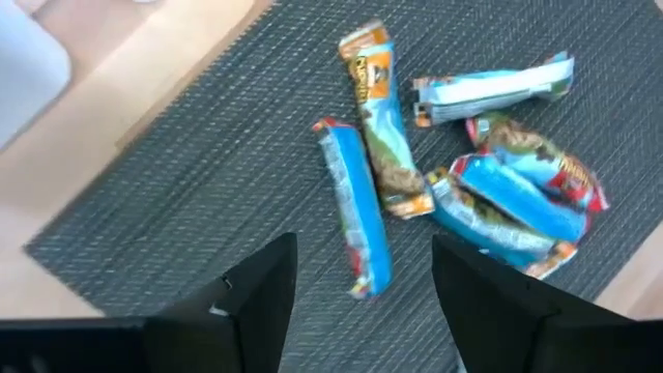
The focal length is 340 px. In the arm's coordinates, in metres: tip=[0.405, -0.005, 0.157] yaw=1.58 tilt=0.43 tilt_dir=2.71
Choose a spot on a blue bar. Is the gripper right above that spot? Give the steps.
Blue bar: at (357, 208)
Where the gripper would land: (311, 223)
Gap right in the image ~ 0.027 m
Gap up in the image ~ 0.011 m
Image right, in the arm's axes = (cos(yaw), sin(yaw)) = (cos(1.58), sin(1.58)) = (-0.009, 1.000)
Image up, in the arm's axes = (-sin(yaw), cos(yaw)) = (-1.000, -0.009)
Move = gap right * image right + gap up * image up = 0.027 * (-0.009, 1.000) + 0.011 * (-1.000, -0.009) = (-0.011, 0.027) m
New position = tip + move = (0.405, -0.005) + (-0.011, 0.027) = (0.394, 0.022) m
Length of the move = sqrt((-0.011)**2 + 0.027**2) = 0.029 m
Lined up (within 0.02 m)? 0.029 >= 0.02, so no
